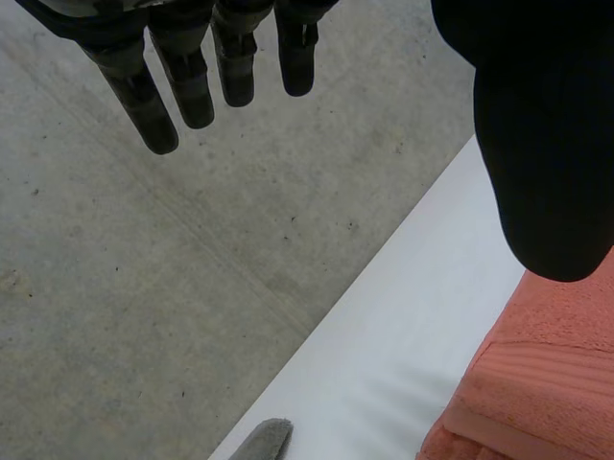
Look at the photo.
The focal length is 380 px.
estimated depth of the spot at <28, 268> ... 22 in
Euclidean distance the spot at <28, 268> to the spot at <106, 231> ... 5 in
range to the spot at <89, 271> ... 23 in
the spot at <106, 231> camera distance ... 24 in
